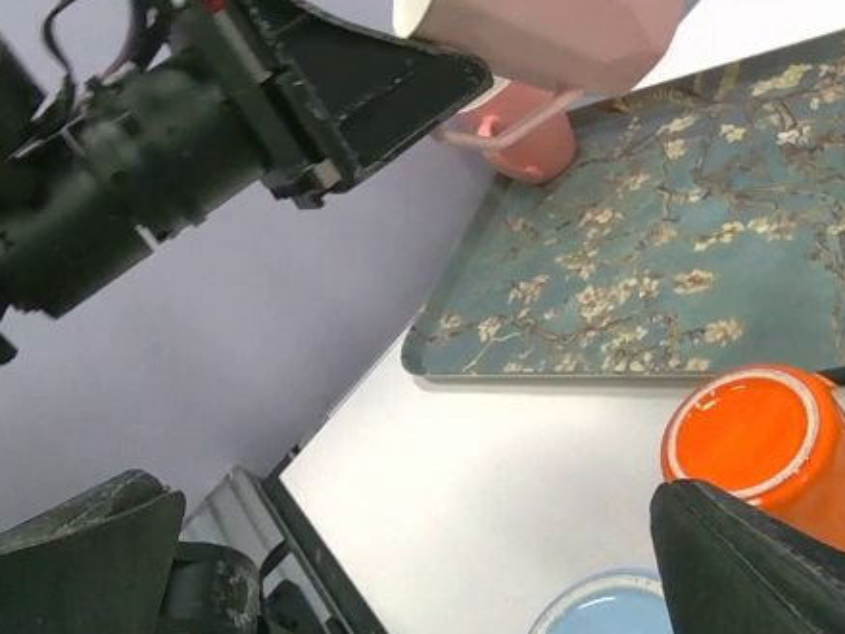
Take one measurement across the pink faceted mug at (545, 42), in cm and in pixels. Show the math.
Physical size ≈ 10.1 cm
Edge pixels: (427, 42), (669, 42)
Apparent size = 669 − 427 = 242 px
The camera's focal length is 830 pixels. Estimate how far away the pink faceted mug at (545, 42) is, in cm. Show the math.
Depth = focal length × physical size / apparent size = 830 × 10.1 / 242 = 34.6 cm
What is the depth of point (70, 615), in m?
0.11
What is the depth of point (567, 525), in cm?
51.6
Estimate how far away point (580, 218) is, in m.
0.69
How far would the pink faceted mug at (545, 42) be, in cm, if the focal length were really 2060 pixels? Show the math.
Depth = focal length × physical size / apparent size = 2060 × 10.1 / 242 = 86.0 cm
